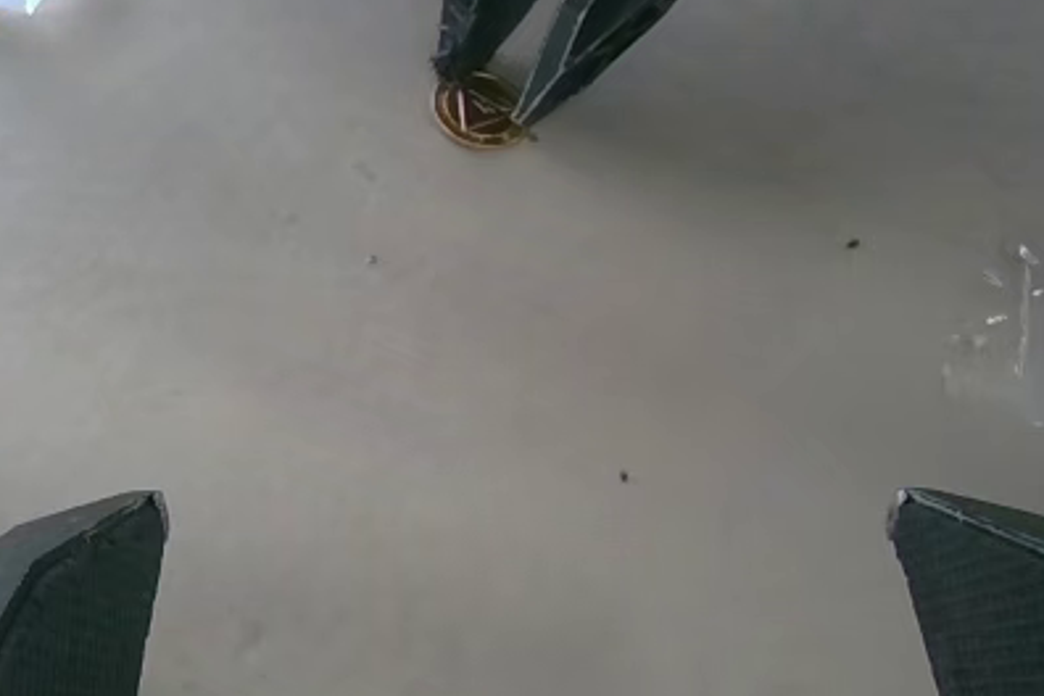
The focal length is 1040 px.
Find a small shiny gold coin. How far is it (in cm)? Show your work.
Pixel: (473, 106)
Edge pixels: (435, 120), (515, 104)
Size in pixels = √((515 − 435)² + (120 − 104)²) = 82 px
True size ≈ 1.9 cm
Depth = focal length × true size / size in pixels = 1040 × 1.9 / 82 = 24.1 cm
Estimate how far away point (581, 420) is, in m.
0.192
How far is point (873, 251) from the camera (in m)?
0.219
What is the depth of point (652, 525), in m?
0.182
